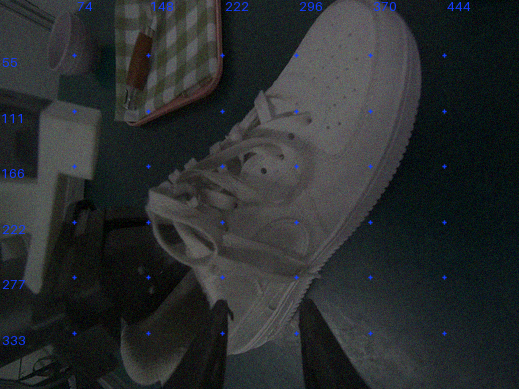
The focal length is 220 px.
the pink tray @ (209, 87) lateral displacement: 6 cm to the left
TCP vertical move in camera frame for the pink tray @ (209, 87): up
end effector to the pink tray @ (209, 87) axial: 24 cm
